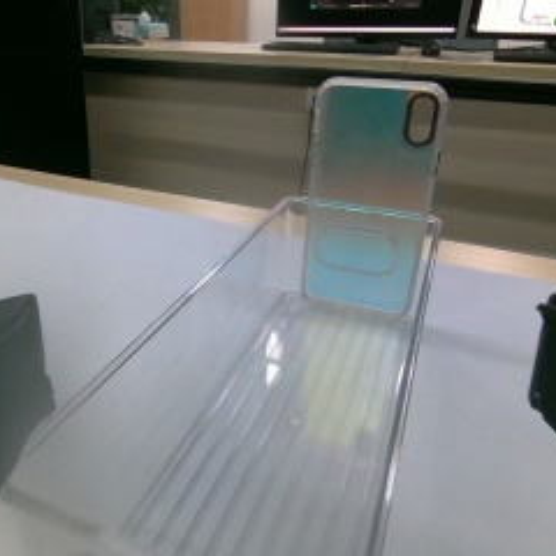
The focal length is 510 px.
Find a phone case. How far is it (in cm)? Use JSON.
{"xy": [381, 116], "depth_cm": 28.8}
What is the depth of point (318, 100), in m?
0.294
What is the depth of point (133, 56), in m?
1.249
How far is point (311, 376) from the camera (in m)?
0.284
